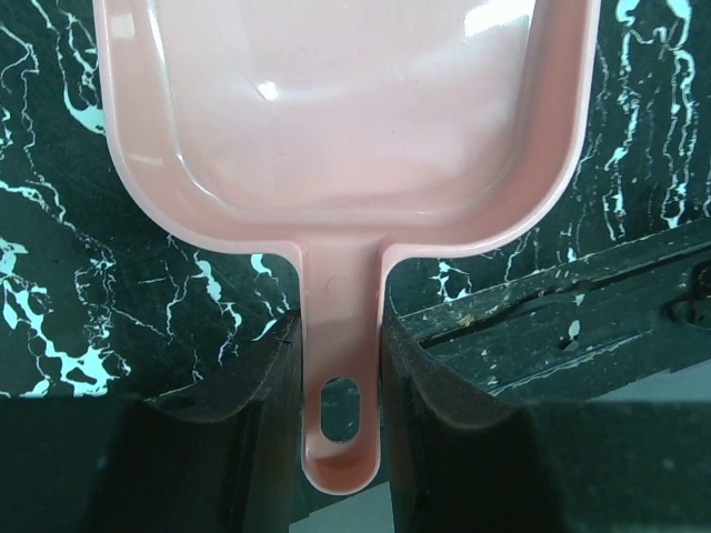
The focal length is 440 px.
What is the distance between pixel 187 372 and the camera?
296 mm

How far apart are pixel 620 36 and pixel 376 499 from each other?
0.41 metres

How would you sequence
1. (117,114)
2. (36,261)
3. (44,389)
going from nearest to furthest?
(117,114), (36,261), (44,389)

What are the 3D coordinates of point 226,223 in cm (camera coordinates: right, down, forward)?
(-4.0, -1.5, 14.3)

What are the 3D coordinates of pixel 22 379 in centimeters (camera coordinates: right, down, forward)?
(-20.2, 6.8, 26.7)

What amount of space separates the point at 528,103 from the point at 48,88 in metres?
0.23

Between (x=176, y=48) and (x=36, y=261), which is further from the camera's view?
(x=36, y=261)

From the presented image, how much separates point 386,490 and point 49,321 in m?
0.30

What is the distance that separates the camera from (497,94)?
14.4cm

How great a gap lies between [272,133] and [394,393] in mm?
97

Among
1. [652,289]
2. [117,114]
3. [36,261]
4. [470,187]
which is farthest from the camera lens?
[652,289]

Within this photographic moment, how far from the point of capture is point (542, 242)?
0.34 m

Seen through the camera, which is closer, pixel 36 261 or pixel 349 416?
pixel 36 261

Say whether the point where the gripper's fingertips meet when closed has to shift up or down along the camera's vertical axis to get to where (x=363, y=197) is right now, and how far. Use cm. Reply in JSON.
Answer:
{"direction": "up", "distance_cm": 4.4}

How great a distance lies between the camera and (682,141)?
34.7 cm

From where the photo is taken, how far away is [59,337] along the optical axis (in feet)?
0.87

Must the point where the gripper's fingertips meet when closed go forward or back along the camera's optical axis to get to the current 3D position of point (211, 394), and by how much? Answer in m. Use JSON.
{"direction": "back", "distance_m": 0.072}

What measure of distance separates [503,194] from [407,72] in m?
0.05

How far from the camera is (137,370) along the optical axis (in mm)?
285

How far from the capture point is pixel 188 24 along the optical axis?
13.7 cm

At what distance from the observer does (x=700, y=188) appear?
36.9cm

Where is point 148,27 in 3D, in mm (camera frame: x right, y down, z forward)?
(-62, -76, 135)

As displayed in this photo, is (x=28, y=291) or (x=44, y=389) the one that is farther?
(x=44, y=389)

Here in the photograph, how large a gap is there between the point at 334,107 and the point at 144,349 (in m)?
0.21

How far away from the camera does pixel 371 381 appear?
138 mm

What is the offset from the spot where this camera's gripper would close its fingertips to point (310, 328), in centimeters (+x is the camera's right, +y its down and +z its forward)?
(-1.0, 0.0, -1.5)

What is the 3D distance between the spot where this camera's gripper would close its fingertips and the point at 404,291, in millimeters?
178
